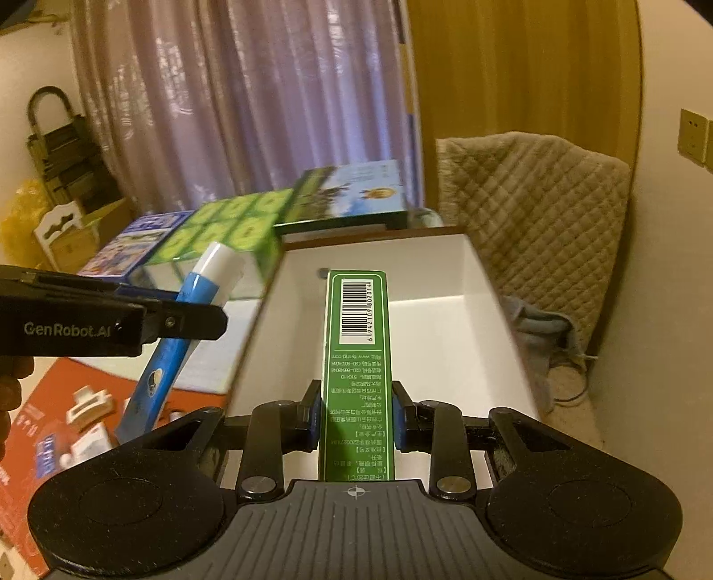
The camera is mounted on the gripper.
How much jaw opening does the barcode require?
1.3 cm

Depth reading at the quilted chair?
55.2 cm

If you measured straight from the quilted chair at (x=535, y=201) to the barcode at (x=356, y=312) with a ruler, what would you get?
57.7 cm

